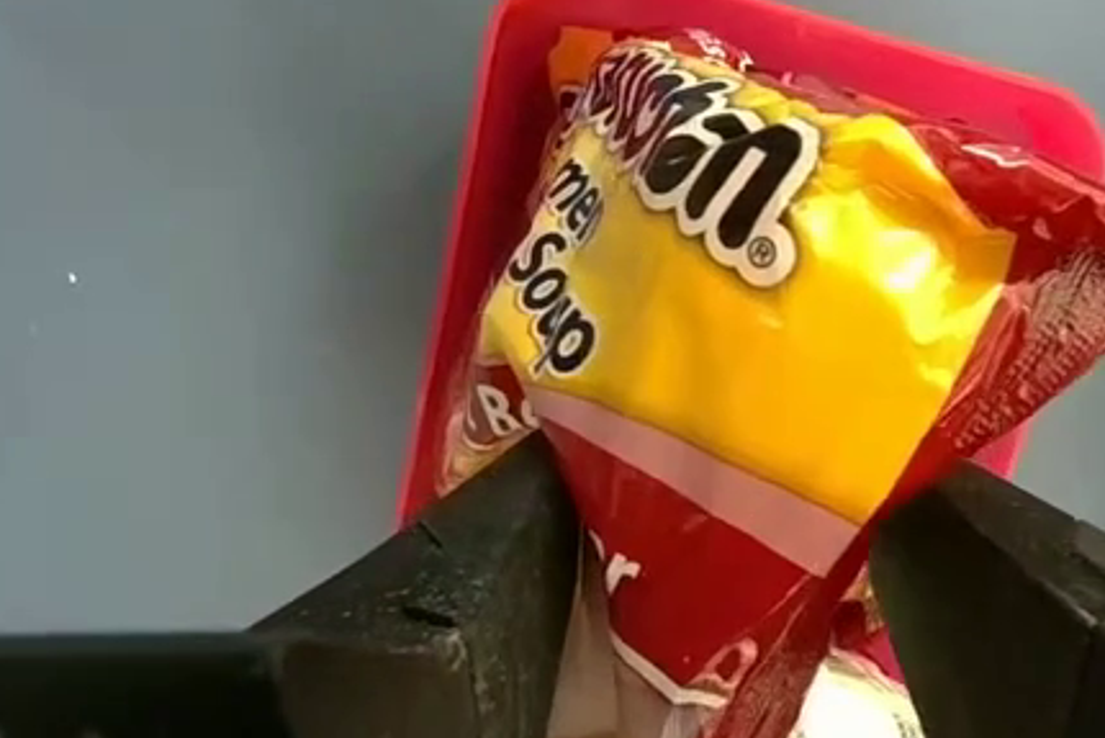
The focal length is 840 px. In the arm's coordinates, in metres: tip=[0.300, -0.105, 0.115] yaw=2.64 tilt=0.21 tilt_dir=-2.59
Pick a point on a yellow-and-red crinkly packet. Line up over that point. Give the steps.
Yellow-and-red crinkly packet: at (738, 302)
Going straight down, the gripper lands at: (737, 465)
Offset right in the picture ~ -0.006 m
Offset up in the picture ~ 0.025 m
Picture right, in the arm's axes = (cos(yaw), sin(yaw)) = (cos(2.64), sin(2.64)) = (-0.877, 0.481)
Picture up, in the arm's axes = (-sin(yaw), cos(yaw)) = (-0.481, -0.877)
Move = offset right * picture right + offset up * picture up = -0.006 * (-0.877, 0.481) + 0.025 * (-0.481, -0.877) = (-0.007, -0.025) m
Goal = tip + move = (0.300, -0.105) + (-0.007, -0.025) = (0.293, -0.130) m
Distance to move = sqrt((-0.007)**2 + (-0.025)**2) = 0.026 m
Lined up already (within 0.02 m)? 0.026 >= 0.02, so no
